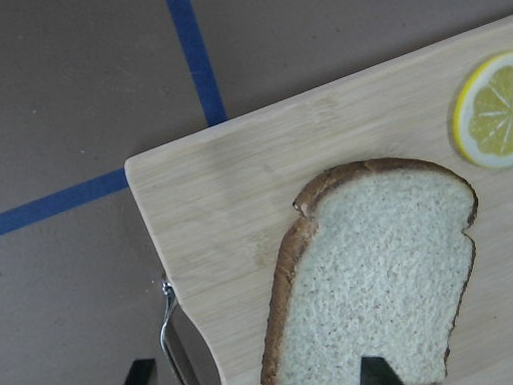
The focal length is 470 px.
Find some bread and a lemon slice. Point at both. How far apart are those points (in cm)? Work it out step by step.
Bread: at (377, 253), depth ~ 23.1 cm
Lemon slice: at (497, 112), depth ~ 22.7 cm
Offset in the image plane ~ 9.0 cm
Depth offset = 23.1 - 22.7 = 0.4 cm
Total distance = sqrt(offset in the image plane**2 + depth offset**2) = sqrt(9.0**2 + 0.4**2) = 9.0 cm
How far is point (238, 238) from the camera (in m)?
0.23
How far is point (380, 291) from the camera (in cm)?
24.0
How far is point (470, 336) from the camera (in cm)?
28.1
